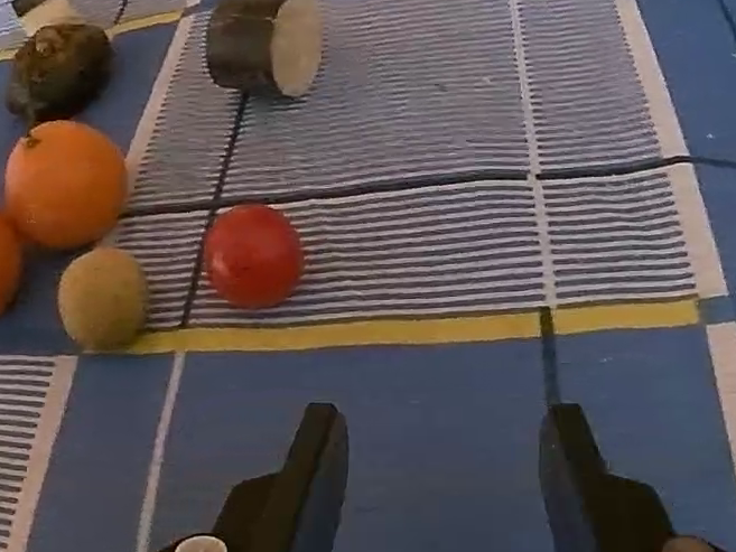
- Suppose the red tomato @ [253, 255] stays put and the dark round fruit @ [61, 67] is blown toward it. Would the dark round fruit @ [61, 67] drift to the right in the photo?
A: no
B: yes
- B
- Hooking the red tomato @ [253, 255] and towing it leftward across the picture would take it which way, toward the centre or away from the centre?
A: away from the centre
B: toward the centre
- A
